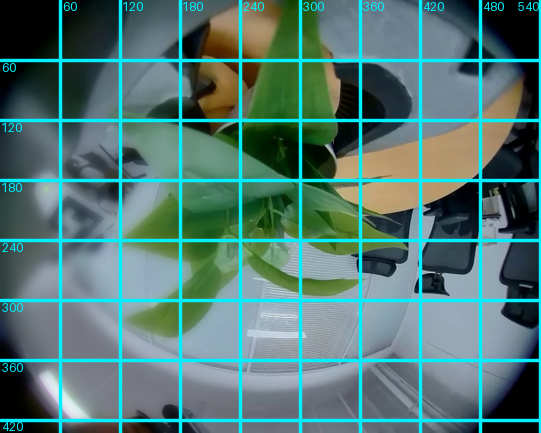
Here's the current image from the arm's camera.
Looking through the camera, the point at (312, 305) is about 39.5 in away.
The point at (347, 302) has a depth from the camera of 40.8 in.
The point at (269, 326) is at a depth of 37.3 in.
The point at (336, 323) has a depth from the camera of 39.7 in.
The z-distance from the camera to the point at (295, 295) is 39.2 in.
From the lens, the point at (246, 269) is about 38.4 in away.
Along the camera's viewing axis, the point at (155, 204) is 36.3 in out.
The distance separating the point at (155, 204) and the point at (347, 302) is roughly 81.4 in.
